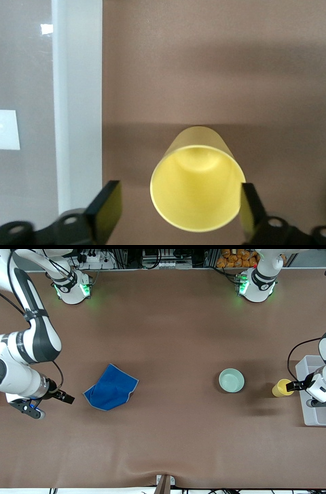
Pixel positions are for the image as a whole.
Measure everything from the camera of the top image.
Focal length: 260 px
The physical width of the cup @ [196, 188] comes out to 8.0 centimeters.
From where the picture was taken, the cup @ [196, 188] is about 27.3 centimeters away.
